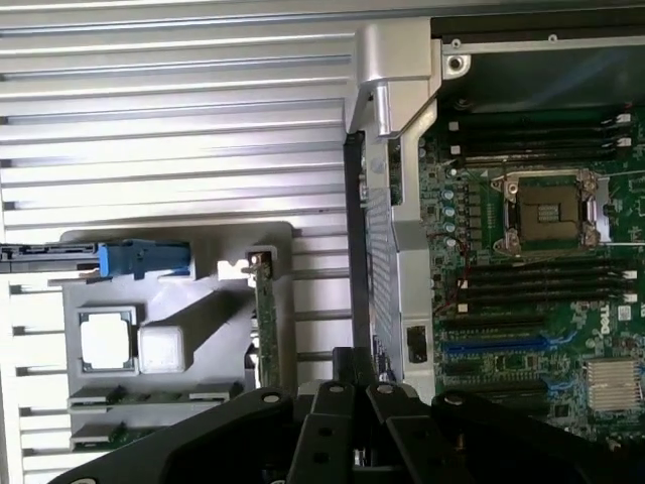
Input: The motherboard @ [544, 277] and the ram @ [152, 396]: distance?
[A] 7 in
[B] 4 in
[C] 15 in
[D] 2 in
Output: [C] 15 in
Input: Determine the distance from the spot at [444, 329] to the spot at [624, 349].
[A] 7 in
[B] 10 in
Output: [A] 7 in
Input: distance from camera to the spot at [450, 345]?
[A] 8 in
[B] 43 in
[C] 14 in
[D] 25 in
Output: [C] 14 in
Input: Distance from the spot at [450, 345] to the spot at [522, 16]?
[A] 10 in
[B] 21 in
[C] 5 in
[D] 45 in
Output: [A] 10 in
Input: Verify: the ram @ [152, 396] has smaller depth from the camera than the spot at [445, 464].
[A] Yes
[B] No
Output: [B] No
